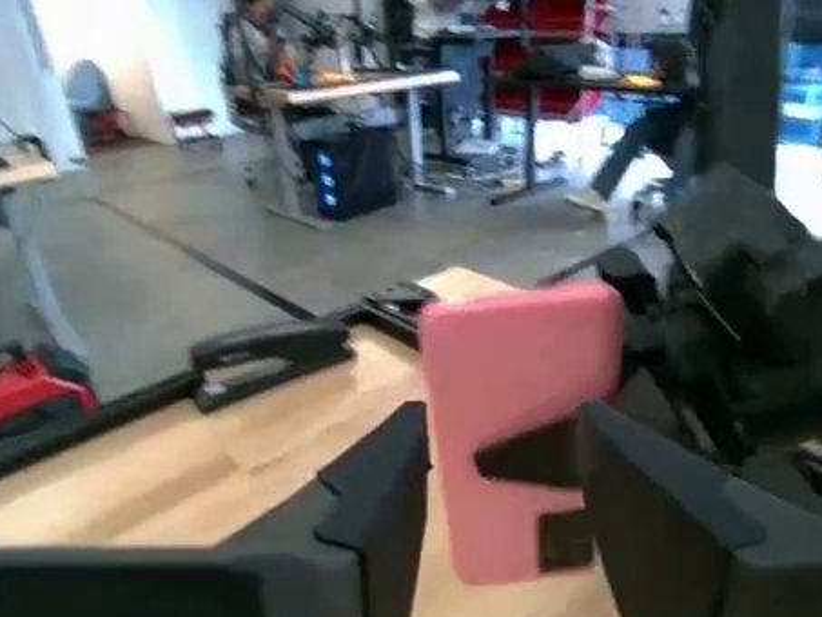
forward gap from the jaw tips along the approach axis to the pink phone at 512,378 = 9.8 centimeters.
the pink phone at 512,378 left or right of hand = Right.
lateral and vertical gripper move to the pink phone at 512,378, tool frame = 1.0 centimeters right / 3.3 centimeters down.
